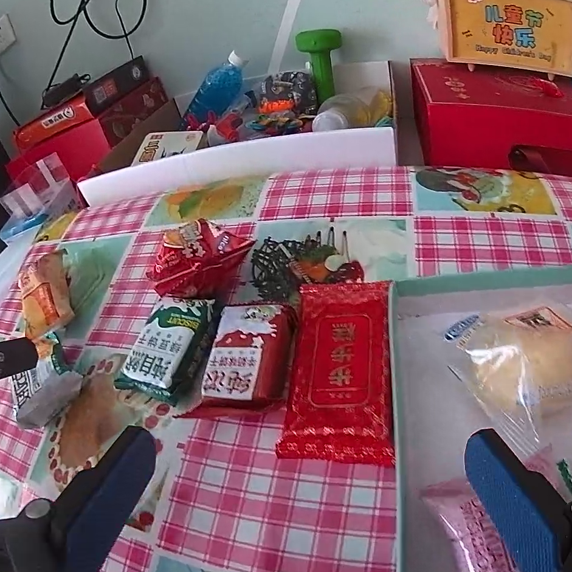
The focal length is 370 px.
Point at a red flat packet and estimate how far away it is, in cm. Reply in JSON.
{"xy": [340, 372], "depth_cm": 19.8}
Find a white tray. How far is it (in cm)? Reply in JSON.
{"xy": [544, 281], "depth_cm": 19.4}
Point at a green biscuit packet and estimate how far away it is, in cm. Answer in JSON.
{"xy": [167, 354], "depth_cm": 21.1}
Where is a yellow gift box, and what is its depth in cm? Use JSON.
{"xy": [510, 28], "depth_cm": 33.4}
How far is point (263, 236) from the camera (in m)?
0.288
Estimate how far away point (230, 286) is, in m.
0.269
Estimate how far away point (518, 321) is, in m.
0.153
